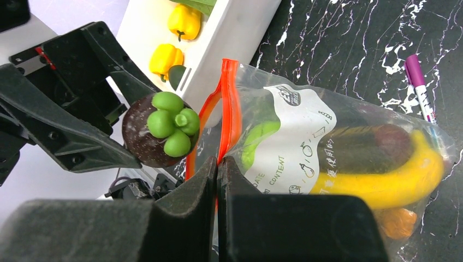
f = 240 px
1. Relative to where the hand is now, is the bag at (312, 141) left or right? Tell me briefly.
Aligning the TCP with the bag at (312, 141) requires a shift to the right.
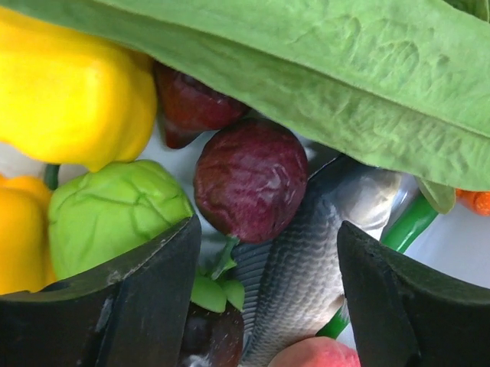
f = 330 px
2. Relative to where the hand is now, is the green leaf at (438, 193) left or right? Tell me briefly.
Aligning the TCP with the green leaf at (438, 193) requires a shift to the right.
